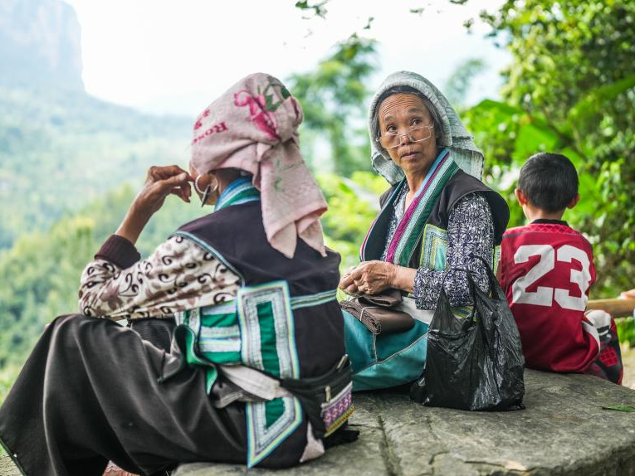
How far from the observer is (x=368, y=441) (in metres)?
2.07

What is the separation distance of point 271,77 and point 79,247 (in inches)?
1214

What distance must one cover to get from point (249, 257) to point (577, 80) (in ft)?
21.8

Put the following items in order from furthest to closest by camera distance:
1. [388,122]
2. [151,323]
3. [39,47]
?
[39,47] > [388,122] > [151,323]

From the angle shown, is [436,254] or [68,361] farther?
[436,254]

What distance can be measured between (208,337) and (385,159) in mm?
1452

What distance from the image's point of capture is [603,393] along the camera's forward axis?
255cm

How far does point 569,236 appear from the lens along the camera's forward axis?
2.73 m

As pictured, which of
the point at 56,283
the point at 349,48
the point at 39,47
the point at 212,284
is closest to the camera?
the point at 212,284

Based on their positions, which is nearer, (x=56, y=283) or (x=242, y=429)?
(x=242, y=429)

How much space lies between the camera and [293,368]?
1828 millimetres

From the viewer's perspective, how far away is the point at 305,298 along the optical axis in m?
1.86

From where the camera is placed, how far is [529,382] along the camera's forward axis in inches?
107

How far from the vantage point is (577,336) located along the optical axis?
108 inches

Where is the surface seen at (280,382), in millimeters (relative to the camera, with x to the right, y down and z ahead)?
(-98, 391, 1825)

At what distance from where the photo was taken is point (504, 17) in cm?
455

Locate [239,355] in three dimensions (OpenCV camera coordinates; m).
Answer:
(-0.21, 0.32, 1.82)

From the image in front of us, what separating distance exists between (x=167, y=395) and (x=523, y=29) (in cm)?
629

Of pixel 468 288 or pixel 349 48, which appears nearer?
pixel 468 288

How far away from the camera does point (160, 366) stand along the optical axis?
1.91 metres

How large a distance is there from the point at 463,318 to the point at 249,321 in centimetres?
82

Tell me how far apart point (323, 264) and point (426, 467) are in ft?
2.07

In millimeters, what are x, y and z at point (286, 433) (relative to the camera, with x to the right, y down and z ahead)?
(-82, 524, 1812)
